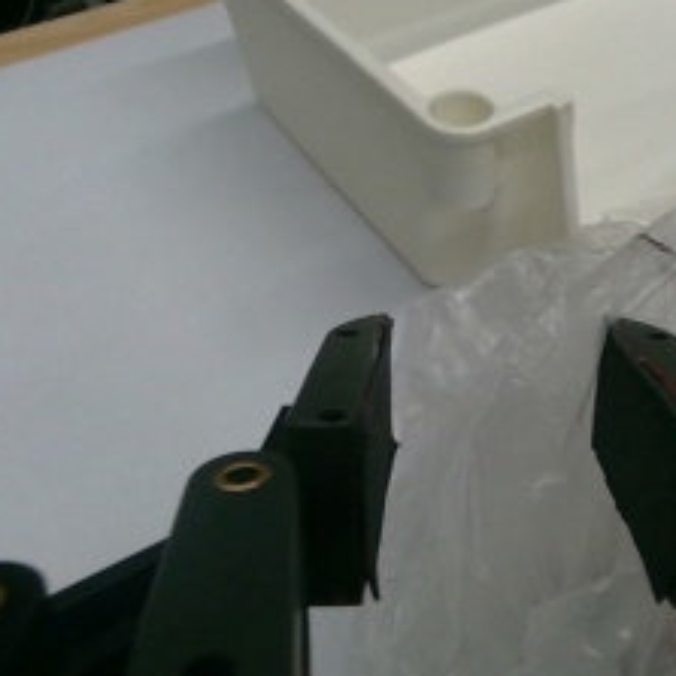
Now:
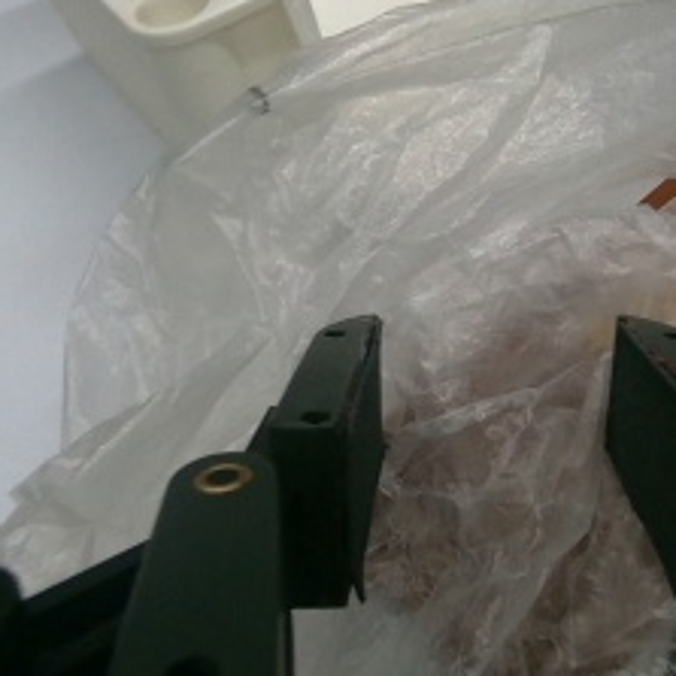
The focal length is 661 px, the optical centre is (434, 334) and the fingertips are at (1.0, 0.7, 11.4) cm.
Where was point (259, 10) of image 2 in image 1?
[533, 120]
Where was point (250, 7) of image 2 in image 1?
[528, 117]
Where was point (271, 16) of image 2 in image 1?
[540, 125]
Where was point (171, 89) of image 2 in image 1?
[434, 177]
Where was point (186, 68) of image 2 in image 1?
[461, 162]
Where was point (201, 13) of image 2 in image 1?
[489, 119]
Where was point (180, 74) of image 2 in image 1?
[453, 167]
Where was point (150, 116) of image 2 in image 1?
[332, 173]
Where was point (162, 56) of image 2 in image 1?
[444, 150]
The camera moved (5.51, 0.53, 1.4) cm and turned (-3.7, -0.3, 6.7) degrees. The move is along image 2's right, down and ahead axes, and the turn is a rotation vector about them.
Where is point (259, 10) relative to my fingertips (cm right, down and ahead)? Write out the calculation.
Match in image 1: (533, 120)
Lens distortion: small
Without the rotation = (533, 120) rotated by (3.7, 0.3, -6.7) degrees = (510, 61)
Shift in x = 510 - 259 = 251 px
Pixels from centre = 510 - 434 = 76 px
Depth = (focal length · move right - pixels from centre · move ahead) / shift = (661 · 5.51 - 76 · 1.4) / 251 = (3642.11 - 106.4) / 251 = 3535.71 / 251 = 14.1 cm
Right of the camera = (x - centre x) · depth / focal length = (259 - 434) · 14.1 / 661 = -3.7 cm
Down from the camera = (y - centre y) · depth / focal length = (10 - 334) · 14.1 / 661 = -6.9 cm
Offset = (right, down, depth) - fingertips = (-3.7, -6.9, 14.1) - (1.0, 0.7, 11.4) = (-4.7, -7.6, 2.7) cm
Would closing now pinch that exact spot? no
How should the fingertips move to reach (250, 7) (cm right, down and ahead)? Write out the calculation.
Match in image 1: (528, 117)
Lens distortion: small
Without the rotation = (528, 117) rotated by (3.7, 0.3, -6.7) degrees = (505, 59)
Shift in x = 505 - 250 = 255 px
Pixels from centre = 505 - 434 = 71 px
Depth = (focal length · move right - pixels from centre · move ahead) / shift = (661 · 5.51 - 71 · 1.4) / 255 = (3642.11 - 99.4) / 255 = 3542.71 / 255 = 13.9 cm
Right of the camera = (x - centre x) · depth / focal length = (250 - 434) · 13.9 / 661 = -3.9 cm
Down from the camera = (y - centre y) · depth / focal length = (7 - 334) · 13.9 / 661 = -6.9 cm
Offset = (right, down, depth) - fingertips = (-3.9, -6.9, 13.9) - (1.0, 0.7, 11.4) = (-4.9, -7.6, 2.5) cm
Would closing now pinch that exact spot? no
